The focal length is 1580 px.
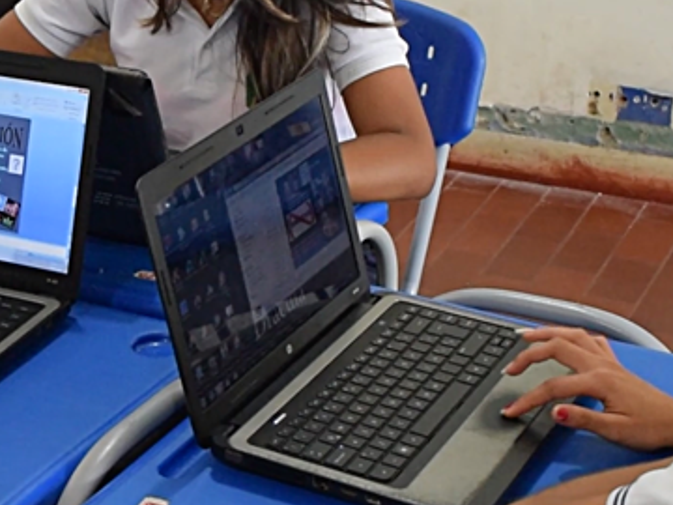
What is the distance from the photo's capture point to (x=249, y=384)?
4.40 ft

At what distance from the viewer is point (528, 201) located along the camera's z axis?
369 centimetres

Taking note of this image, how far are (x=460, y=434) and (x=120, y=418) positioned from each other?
29cm

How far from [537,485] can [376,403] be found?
152mm

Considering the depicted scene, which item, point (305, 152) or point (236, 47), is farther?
point (236, 47)

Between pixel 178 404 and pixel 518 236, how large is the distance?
7.11 feet

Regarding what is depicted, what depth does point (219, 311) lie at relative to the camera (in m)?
1.31

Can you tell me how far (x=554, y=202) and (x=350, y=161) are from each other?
1913 millimetres

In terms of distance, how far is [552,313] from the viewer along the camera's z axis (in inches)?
66.2

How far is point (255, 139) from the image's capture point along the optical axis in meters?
1.38

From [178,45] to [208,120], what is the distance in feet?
0.33

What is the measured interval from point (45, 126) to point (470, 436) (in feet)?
1.65

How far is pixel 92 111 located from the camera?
149 cm

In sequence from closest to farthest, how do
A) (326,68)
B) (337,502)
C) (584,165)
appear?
(337,502), (326,68), (584,165)

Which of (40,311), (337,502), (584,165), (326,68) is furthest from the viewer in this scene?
(584,165)

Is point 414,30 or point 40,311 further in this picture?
point 414,30

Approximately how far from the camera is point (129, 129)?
155 cm

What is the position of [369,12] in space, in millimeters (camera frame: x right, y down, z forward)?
(38, -289, 1926)

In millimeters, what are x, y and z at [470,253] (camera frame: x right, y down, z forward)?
(276, 2, 3392)

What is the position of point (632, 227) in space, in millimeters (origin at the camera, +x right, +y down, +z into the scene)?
(632, -55, 3545)

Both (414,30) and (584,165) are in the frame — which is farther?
(584,165)

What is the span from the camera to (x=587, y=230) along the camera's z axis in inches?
139

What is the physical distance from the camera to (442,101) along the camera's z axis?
6.85 ft
